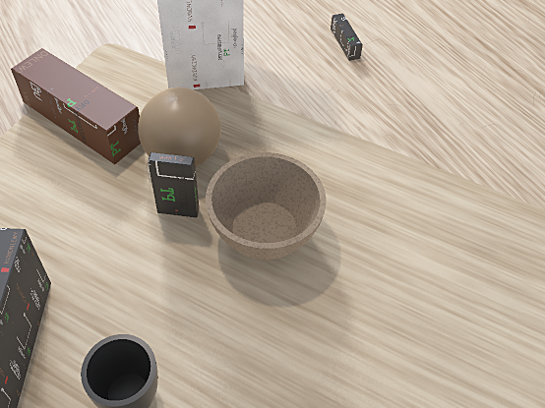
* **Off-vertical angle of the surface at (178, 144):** 26 deg
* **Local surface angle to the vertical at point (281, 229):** 90 deg
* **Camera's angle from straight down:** 37 deg
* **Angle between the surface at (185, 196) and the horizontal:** 90 deg
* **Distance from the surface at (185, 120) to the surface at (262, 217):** 4 inches
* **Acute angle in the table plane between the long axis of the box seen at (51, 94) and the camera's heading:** 55 deg
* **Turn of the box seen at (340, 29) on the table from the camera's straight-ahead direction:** 20 deg
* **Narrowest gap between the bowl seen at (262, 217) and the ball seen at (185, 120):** 1 inch
